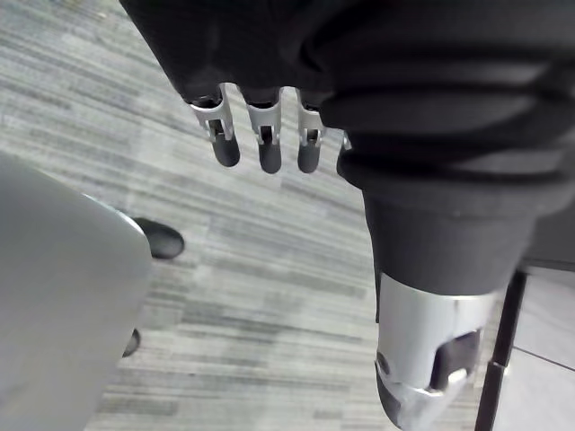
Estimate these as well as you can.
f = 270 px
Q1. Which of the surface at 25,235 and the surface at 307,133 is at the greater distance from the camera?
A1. The surface at 307,133.

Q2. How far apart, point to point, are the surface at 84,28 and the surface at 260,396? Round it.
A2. About 83 centimetres.

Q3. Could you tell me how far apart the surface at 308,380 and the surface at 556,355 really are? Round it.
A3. About 77 centimetres.

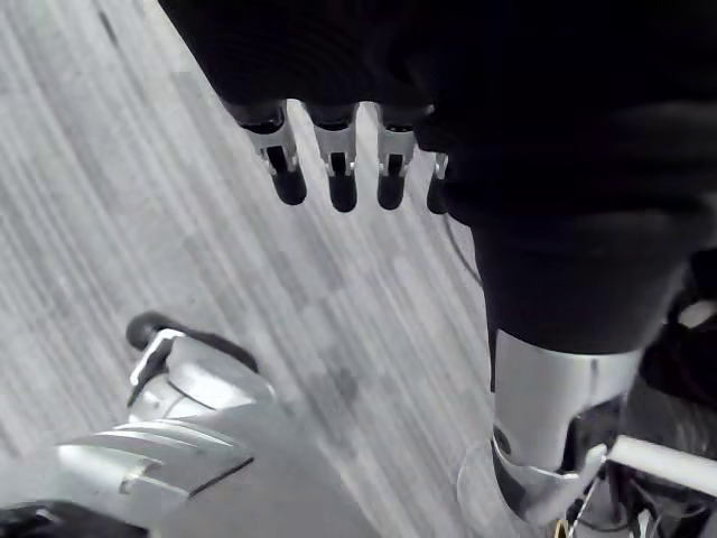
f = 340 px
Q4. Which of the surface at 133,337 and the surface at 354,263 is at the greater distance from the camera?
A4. The surface at 354,263.

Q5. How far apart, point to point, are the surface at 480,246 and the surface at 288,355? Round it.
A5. About 55 centimetres.

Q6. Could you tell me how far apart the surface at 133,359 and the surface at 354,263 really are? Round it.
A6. About 37 centimetres.

